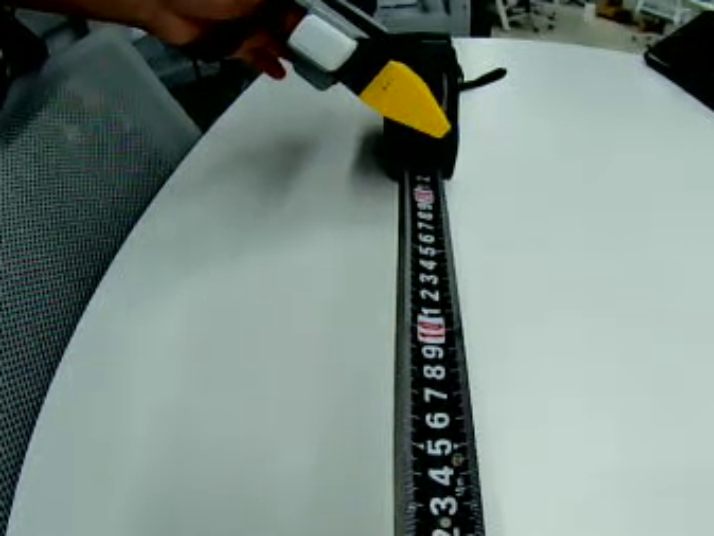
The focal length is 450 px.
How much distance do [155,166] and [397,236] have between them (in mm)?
257

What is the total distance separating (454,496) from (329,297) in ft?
0.37

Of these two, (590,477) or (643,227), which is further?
(643,227)

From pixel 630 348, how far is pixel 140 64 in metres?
0.44

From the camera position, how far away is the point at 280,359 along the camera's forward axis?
0.18m

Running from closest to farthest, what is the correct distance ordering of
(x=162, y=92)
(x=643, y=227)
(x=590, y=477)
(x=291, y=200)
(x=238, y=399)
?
1. (x=590, y=477)
2. (x=238, y=399)
3. (x=643, y=227)
4. (x=291, y=200)
5. (x=162, y=92)

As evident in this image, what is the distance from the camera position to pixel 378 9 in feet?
3.58

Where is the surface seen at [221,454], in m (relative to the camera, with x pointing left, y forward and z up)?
(0.054, 0.154, -0.067)

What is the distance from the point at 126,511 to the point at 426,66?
10.43 inches

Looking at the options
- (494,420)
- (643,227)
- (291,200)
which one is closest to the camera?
(494,420)

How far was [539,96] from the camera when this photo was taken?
376mm

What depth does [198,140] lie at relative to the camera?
1.366ft

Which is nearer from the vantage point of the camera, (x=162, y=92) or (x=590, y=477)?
(x=590, y=477)

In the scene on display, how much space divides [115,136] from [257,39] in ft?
0.51

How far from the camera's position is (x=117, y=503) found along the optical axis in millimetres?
144

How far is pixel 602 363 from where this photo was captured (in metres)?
0.16

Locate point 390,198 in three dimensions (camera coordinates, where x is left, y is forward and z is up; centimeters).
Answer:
(-1.9, 26.2, 4.1)

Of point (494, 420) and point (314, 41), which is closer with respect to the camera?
point (494, 420)

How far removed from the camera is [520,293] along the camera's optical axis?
0.19m

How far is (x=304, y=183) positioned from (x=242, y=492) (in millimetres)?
201

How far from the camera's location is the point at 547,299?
0.611 feet

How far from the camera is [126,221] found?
13.12 inches

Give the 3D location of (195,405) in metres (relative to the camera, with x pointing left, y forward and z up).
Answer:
(0.069, 0.173, -0.053)
